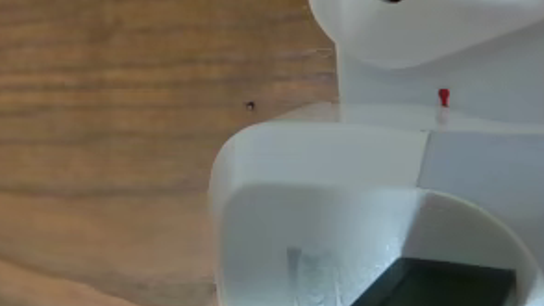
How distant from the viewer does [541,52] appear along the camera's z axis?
96 millimetres

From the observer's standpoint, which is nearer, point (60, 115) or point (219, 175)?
point (219, 175)

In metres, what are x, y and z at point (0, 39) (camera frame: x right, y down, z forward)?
(-0.086, -0.036, 0.196)

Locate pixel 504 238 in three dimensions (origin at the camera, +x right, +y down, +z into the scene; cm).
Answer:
(3.0, 1.1, 7.5)

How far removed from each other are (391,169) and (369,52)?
0.112 ft

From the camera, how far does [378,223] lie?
0.083 metres

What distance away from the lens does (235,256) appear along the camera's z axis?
99 mm

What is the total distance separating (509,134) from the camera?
84mm

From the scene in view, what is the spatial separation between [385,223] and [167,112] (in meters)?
0.101

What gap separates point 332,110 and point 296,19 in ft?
0.142

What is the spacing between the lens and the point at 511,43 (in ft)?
0.321

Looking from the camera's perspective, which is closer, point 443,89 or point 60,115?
point 443,89

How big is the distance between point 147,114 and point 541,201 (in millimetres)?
122

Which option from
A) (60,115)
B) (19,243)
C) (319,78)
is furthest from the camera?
(19,243)

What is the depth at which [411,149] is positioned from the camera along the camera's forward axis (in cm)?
8.5

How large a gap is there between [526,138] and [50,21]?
5.80 inches

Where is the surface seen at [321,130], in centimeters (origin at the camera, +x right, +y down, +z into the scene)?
(0.8, -0.3, 9.2)

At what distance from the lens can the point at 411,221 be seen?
0.080 meters

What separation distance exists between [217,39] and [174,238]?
0.061 m

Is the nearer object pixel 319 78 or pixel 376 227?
pixel 376 227

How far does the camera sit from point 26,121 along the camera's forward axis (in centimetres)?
19.9

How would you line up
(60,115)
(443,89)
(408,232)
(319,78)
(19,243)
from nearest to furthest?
1. (408,232)
2. (443,89)
3. (319,78)
4. (60,115)
5. (19,243)

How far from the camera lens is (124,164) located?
7.21 inches
